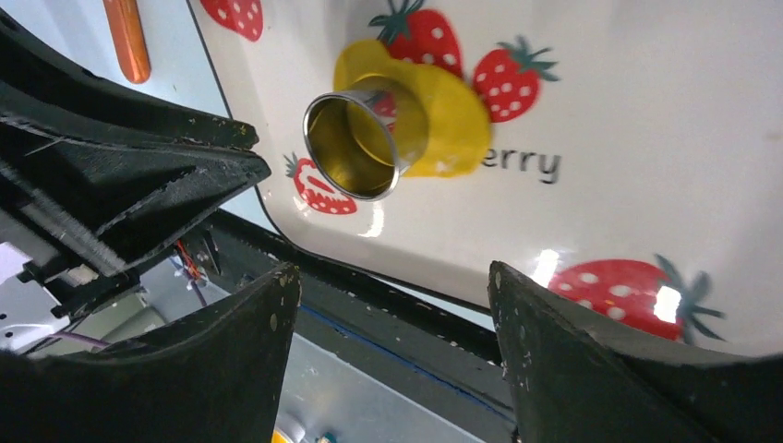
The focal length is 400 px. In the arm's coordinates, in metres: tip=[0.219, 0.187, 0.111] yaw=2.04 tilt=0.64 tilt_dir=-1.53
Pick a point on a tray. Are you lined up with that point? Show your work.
Tray: at (618, 197)
Going straight down, the gripper lands at: (493, 169)
Offset right in the picture ≈ 0.060 m
Offset up in the picture ≈ 0.004 m
Picture right, in the arm's axes = (cos(yaw), sin(yaw)) = (cos(2.04), sin(2.04)) = (-0.452, 0.892)
Picture up, in the arm's axes = (-sin(yaw), cos(yaw)) = (-0.892, -0.452)
Move = offset right * picture right + offset up * picture up = 0.060 * (-0.452, 0.892) + 0.004 * (-0.892, -0.452) = (-0.031, 0.052) m
New position = tip + move = (0.219, 0.187) + (-0.031, 0.052) = (0.188, 0.239) m
Distance to move = sqrt((-0.031)^2 + 0.052^2) = 0.061 m
Lined up (within 0.02 m)? 0.061 >= 0.02, so no
